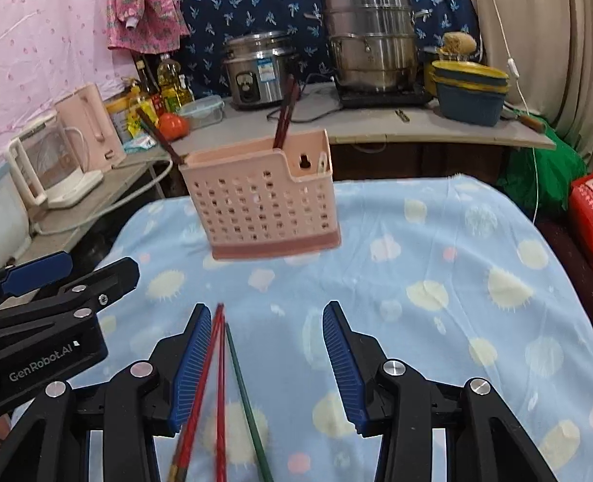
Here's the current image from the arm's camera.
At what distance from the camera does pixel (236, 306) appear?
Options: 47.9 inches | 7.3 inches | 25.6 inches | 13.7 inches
13.7 inches
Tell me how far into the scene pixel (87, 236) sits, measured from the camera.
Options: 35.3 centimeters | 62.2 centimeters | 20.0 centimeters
62.2 centimeters
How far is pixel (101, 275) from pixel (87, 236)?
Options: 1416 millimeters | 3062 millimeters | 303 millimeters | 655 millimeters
655 millimeters
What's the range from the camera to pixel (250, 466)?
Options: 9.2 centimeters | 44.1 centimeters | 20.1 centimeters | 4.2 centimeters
20.1 centimeters
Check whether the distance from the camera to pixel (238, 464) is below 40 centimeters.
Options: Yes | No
Yes
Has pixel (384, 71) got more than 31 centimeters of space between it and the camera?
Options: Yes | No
Yes
